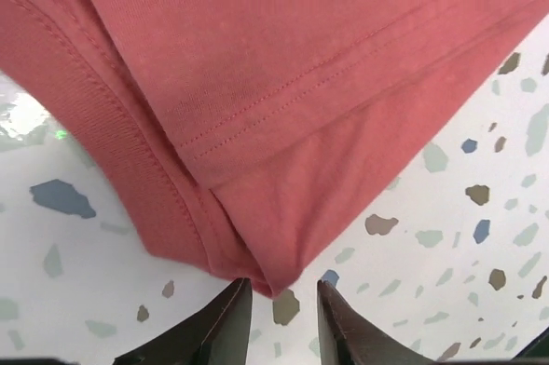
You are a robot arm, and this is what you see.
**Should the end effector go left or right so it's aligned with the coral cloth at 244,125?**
Left

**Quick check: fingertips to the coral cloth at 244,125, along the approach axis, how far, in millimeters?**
Approx. 41 millimeters

